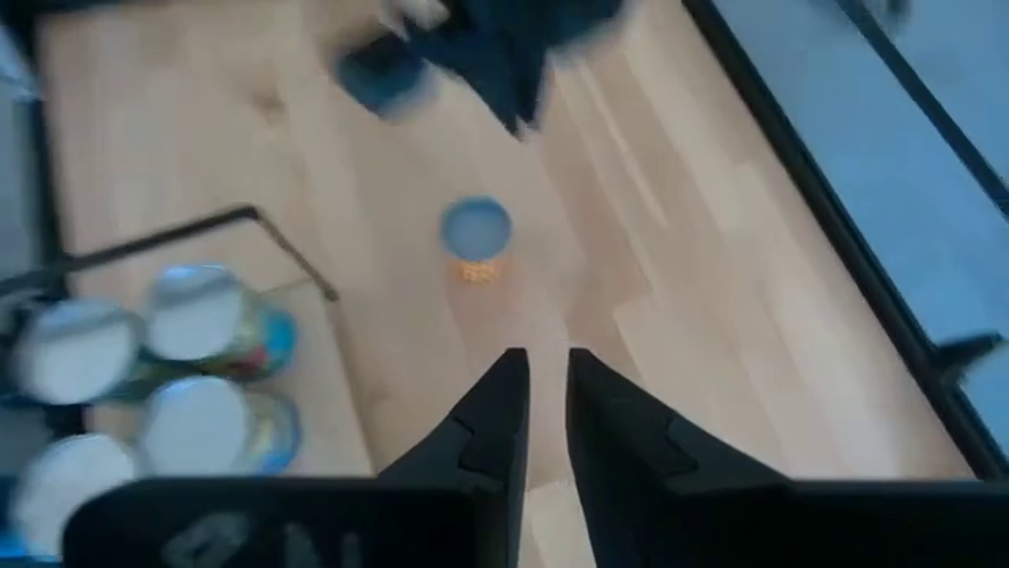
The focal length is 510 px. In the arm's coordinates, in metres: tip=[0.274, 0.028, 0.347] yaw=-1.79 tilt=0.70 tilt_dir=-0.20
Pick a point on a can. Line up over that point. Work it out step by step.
Can: at (218, 330)
Where the gripper would land: (525, 443)
Error right in the image ≈ -0.202 m
Error up in the image ≈ 0.064 m
Image right, in the arm's axes = (cos(yaw), sin(yaw)) = (cos(-1.79), sin(-1.79)) = (-0.217, -0.976)
Image up, in the arm's axes = (-sin(yaw), cos(yaw)) = (0.976, -0.217)
Move = error right × image right + error up × image up = -0.202 × (-0.217, -0.976) + 0.064 × (0.976, -0.217) = (0.106, 0.183) m
Target = tip + move = (0.274, 0.028) + (0.106, 0.183) = (0.380, 0.211) m
Length of the move = √(0.106² + 0.183²) = 0.211 m
Already lined up (within 0.02 m)? 0.211 ≥ 0.02, so no
